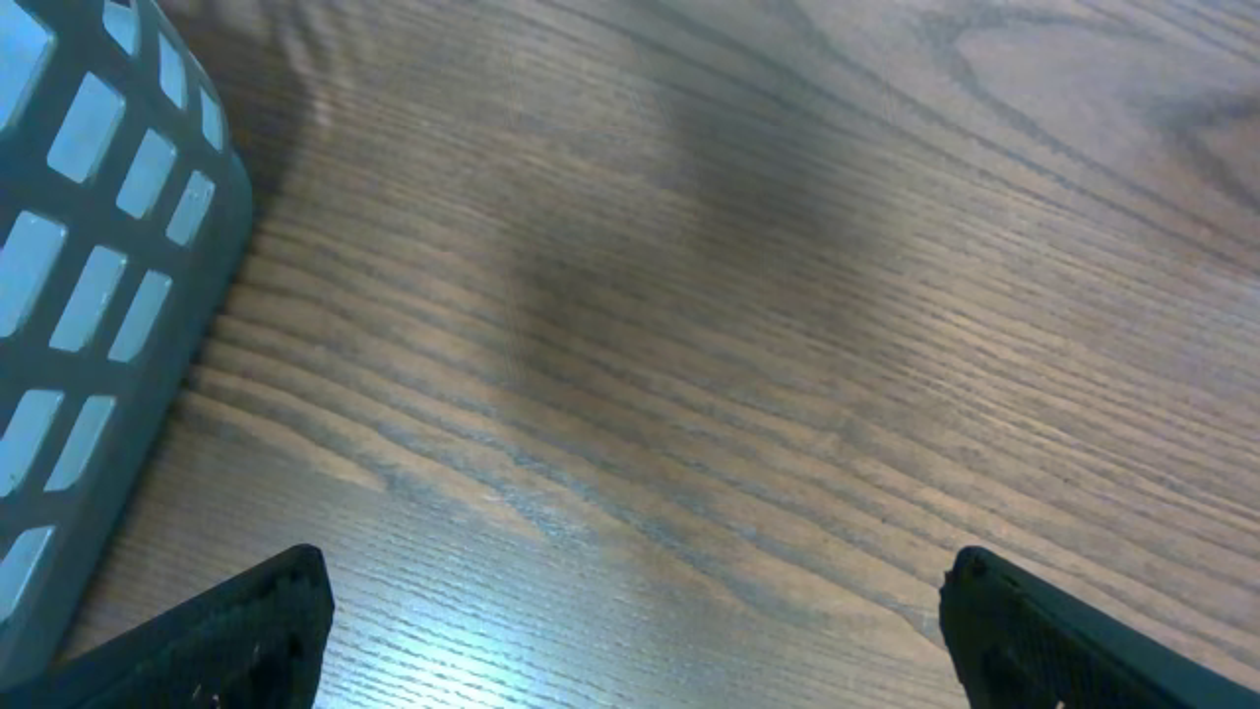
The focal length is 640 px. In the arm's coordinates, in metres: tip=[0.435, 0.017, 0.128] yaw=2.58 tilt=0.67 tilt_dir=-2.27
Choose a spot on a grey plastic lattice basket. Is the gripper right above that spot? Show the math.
Grey plastic lattice basket: pixel (125, 184)
Where the gripper would land: (590, 525)
Offset right in the image ≈ -0.119 m
Offset up in the image ≈ 0.084 m
Image right, in the arm's axes = (cos(yaw), sin(yaw)) = (cos(2.58), sin(2.58)) = (-0.846, 0.533)
Image up, in the arm's axes = (-sin(yaw), cos(yaw)) = (-0.533, -0.846)
Move = offset right * image right + offset up * image up = -0.119 * (-0.846, 0.533) + 0.084 * (-0.533, -0.846) = (0.056, -0.134) m
Goal = tip + move = (0.435, 0.017) + (0.056, -0.134) = (0.491, -0.117) m
Distance to move = sqrt(0.056^2 + (-0.134)^2) = 0.145 m
Lined up (within 0.02 m)? 0.145 >= 0.02, so no
